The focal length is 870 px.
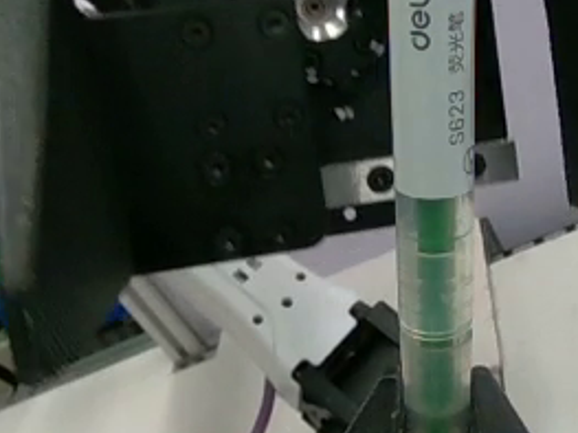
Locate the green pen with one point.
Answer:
(434, 51)

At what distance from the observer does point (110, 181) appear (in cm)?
16.5

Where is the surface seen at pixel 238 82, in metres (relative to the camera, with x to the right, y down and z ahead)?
(-0.009, -0.026, 0.172)

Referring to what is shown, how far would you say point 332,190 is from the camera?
18.3cm

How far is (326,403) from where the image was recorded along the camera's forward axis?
45.3 centimetres

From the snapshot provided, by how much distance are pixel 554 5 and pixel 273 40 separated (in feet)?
0.177

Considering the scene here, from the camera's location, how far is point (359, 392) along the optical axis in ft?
1.483

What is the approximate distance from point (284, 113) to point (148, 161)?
27 mm

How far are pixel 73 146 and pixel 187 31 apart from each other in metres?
0.042

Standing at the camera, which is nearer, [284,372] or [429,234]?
[429,234]

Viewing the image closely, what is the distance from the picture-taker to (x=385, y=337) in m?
0.471

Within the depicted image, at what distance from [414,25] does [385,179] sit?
87 mm

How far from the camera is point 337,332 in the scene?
1.549ft

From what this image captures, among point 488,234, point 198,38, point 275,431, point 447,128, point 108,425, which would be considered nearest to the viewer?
point 447,128

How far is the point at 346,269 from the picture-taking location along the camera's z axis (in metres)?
0.807

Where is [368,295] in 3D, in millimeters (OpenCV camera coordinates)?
(69, 69, 754)

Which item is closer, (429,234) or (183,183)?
(429,234)

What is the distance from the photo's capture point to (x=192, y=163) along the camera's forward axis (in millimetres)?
174
